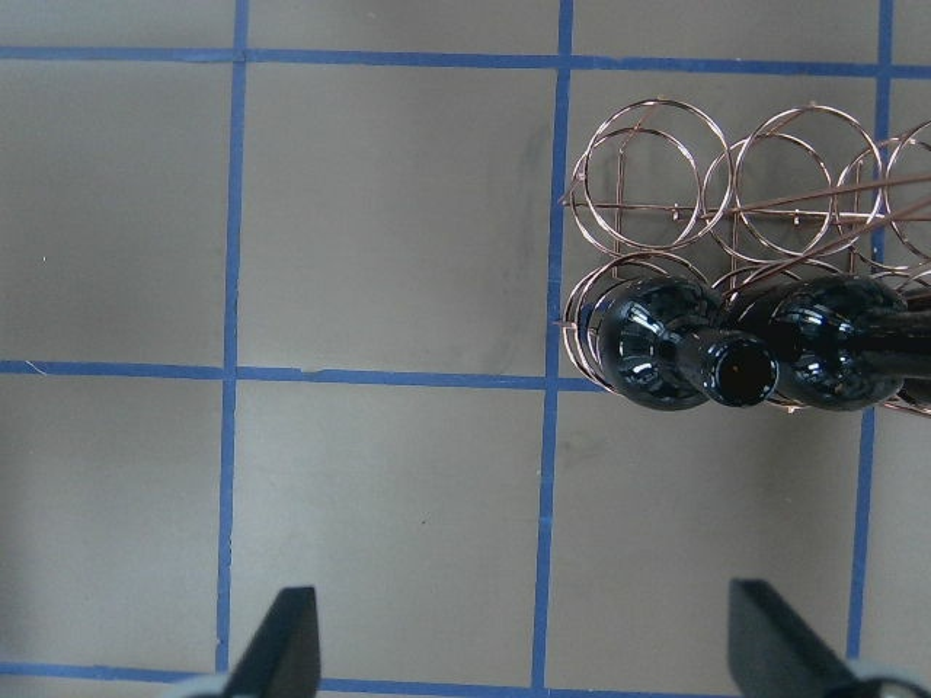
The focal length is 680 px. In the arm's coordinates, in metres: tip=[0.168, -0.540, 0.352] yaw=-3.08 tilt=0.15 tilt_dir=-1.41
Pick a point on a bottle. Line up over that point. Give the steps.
Bottle: at (661, 352)
Going straight down, the gripper lands at: (496, 447)
Offset right in the picture ~ 0.080 m
Offset up in the picture ~ 0.062 m
Picture right, in the arm's axes = (cos(yaw), sin(yaw)) = (cos(-3.08), sin(-3.08)) = (-0.998, -0.062)
Picture up, in the arm's axes = (-sin(yaw), cos(yaw)) = (0.062, -0.998)
Move = offset right * picture right + offset up * picture up = 0.080 * (-0.998, -0.062) + 0.062 * (0.062, -0.998) = (-0.076, -0.067) m
Target = tip + move = (0.168, -0.540) + (-0.076, -0.067) = (0.092, -0.607) m
Distance to move = sqrt((-0.076)**2 + (-0.067)**2) = 0.101 m
Lined up to begin with (within 0.02 m)? 0.101 >= 0.02, so no
